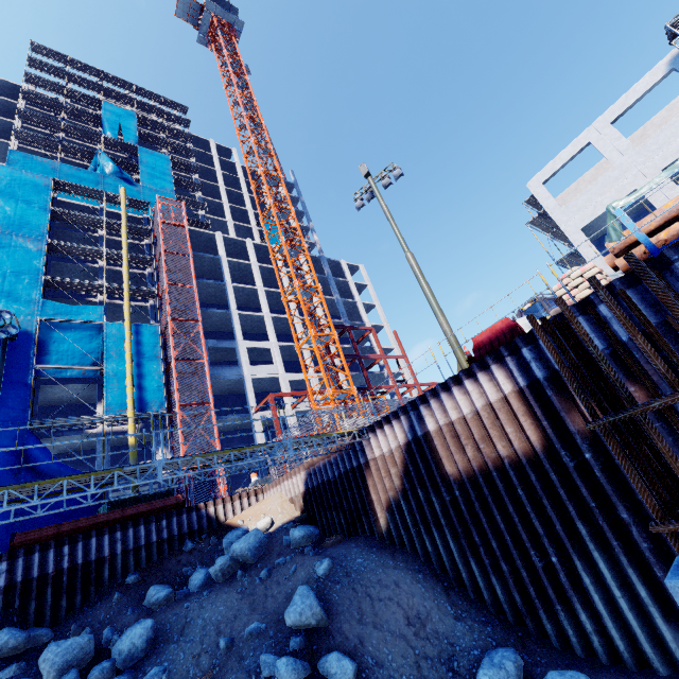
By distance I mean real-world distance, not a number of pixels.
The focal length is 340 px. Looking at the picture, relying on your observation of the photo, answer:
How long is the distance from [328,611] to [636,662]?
758 cm

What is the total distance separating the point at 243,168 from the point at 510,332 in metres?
64.3

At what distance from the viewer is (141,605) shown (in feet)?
47.4

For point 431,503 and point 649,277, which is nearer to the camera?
point 649,277

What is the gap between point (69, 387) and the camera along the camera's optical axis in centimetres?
2611

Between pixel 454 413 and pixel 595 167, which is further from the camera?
pixel 595 167

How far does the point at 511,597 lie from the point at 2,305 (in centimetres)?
3384

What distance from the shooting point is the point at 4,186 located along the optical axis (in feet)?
94.9

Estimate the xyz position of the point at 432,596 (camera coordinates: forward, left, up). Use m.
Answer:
(10.38, -2.84, -7.87)

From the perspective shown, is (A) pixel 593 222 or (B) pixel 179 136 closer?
(A) pixel 593 222

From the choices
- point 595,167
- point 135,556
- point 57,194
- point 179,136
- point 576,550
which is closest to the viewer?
point 576,550

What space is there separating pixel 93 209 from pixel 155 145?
21.7 metres

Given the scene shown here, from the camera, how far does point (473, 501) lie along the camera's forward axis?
10188 millimetres

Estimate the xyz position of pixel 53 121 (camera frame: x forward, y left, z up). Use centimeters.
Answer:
(4119, 3469, 2645)

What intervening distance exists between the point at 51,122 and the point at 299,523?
54.2m

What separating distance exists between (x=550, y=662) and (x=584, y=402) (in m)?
10.6

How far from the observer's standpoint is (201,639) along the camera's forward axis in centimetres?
1152

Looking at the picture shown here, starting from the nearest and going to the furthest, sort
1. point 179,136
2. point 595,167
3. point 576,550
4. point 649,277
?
point 649,277 → point 576,550 → point 595,167 → point 179,136

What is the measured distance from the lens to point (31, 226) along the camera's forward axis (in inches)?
1117

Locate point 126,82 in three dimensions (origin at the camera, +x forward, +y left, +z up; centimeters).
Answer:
(5272, 3303, 3995)

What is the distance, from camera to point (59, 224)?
117 feet

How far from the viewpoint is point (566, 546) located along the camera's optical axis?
326 inches

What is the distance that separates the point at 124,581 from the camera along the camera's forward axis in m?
15.7
